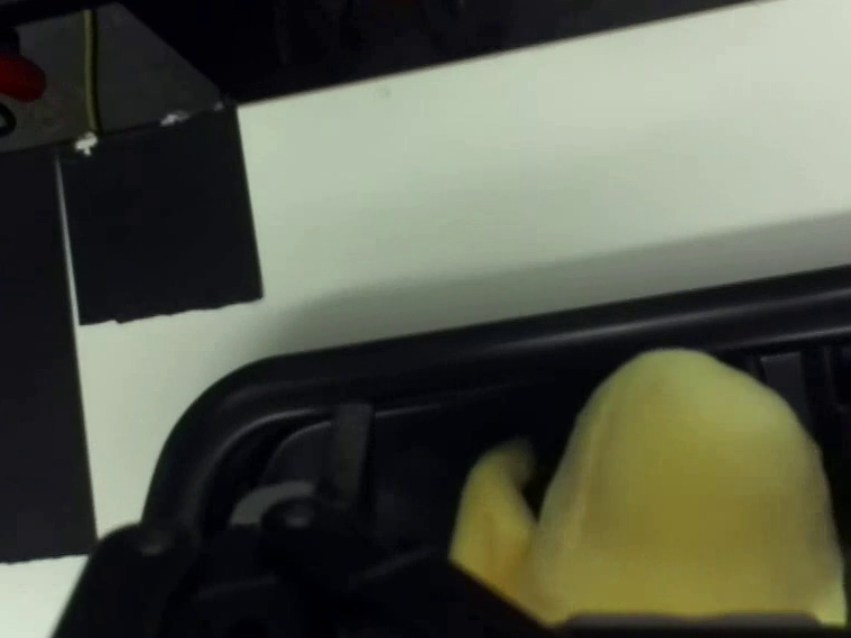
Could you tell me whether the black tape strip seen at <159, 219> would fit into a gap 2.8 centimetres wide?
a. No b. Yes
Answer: a
